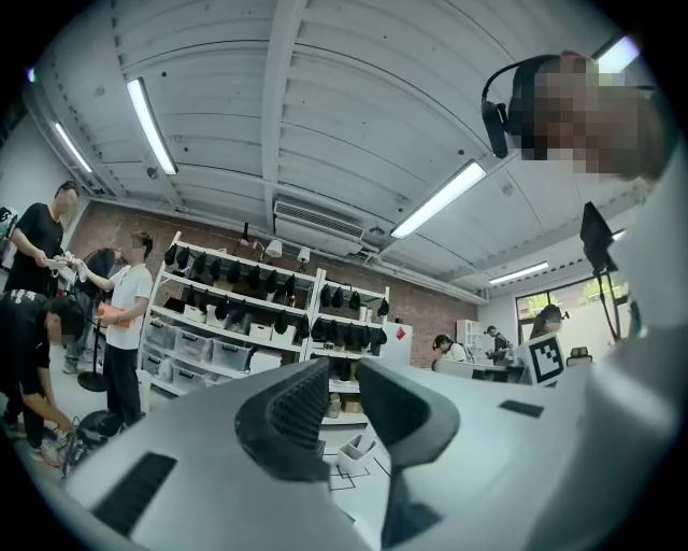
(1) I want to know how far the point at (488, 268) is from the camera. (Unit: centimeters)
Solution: 264.5
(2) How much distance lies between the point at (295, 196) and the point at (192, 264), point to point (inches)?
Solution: 64.1
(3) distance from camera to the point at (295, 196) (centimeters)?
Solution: 200.8
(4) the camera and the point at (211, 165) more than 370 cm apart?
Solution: no
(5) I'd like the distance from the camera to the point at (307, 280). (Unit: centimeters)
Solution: 196.8
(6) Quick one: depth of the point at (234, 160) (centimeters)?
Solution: 150.1
